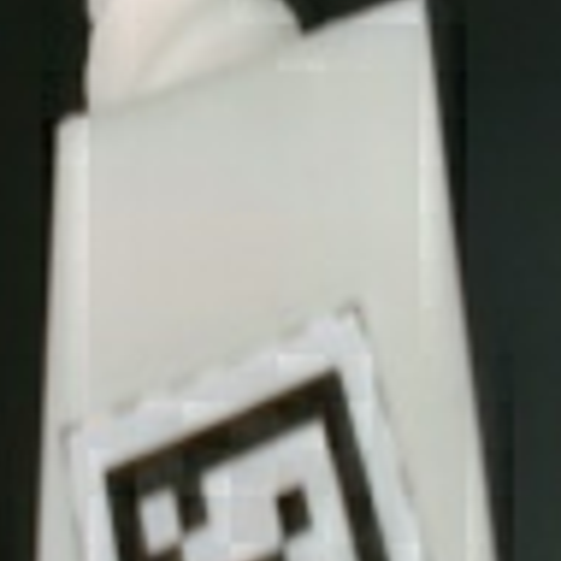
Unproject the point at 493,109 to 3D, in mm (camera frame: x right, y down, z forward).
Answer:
(45, -20, 205)

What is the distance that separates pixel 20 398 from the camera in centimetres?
17.4

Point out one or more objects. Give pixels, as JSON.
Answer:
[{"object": "white blocky stool leg", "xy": [245, 451]}]

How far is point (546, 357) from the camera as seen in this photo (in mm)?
195

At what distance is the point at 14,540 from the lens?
16.8 cm

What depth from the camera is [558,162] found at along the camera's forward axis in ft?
0.67

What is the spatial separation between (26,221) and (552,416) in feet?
0.35

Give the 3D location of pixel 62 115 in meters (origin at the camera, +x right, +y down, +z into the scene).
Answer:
(-0.044, -0.019, 0.188)

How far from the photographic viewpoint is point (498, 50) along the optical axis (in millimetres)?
209

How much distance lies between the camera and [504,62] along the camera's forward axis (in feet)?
0.68

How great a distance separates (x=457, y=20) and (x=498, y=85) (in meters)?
0.01

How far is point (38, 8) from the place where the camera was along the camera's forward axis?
0.19 meters

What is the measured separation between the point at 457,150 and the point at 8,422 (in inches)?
3.85

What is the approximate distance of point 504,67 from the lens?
0.21 metres
